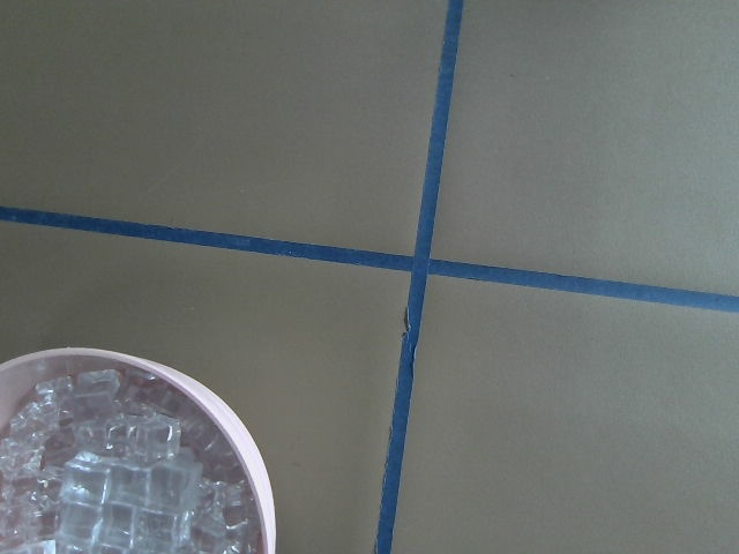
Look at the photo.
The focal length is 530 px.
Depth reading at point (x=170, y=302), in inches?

14.4

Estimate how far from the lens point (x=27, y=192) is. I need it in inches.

15.0

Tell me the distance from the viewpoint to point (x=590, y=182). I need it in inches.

13.6

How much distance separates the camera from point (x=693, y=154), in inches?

13.4

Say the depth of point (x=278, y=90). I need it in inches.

14.5

